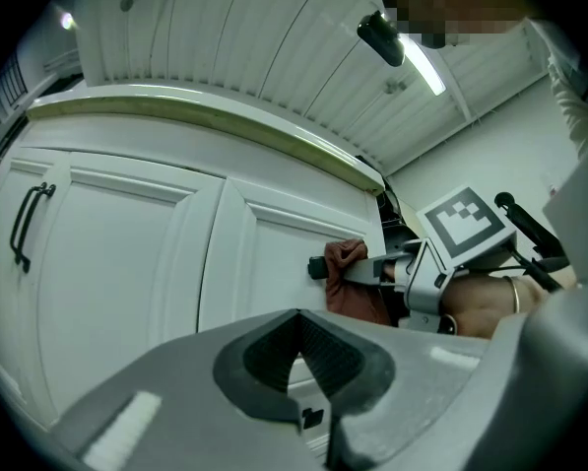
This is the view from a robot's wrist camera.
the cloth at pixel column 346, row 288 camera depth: 19.2 cm
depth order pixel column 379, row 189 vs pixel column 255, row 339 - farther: pixel column 379, row 189
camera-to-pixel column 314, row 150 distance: 25.1 cm
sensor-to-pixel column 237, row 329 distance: 7.3 cm
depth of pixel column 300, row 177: 25.5 cm
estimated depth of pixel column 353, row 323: 8.2 cm
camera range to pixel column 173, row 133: 16.6 cm
